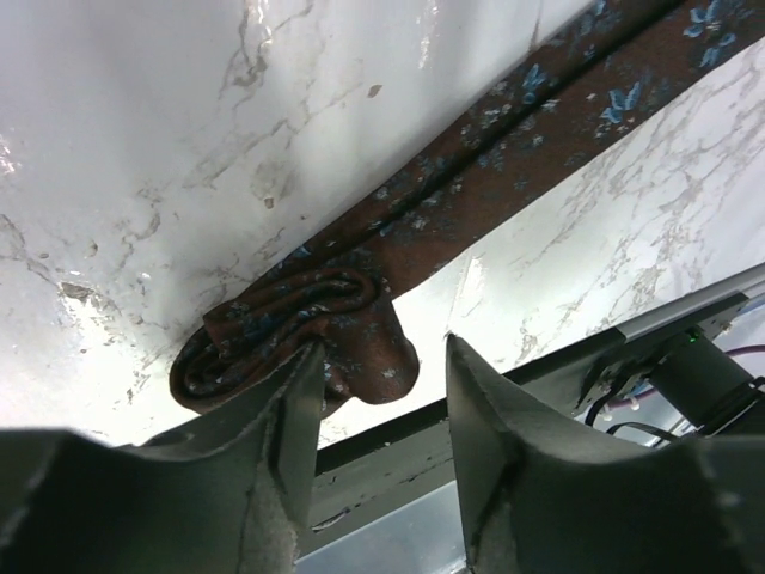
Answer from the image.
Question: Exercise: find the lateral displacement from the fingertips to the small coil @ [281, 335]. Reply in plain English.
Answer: 3.2 centimetres left or so.

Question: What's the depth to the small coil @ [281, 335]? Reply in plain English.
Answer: 14.7 centimetres.

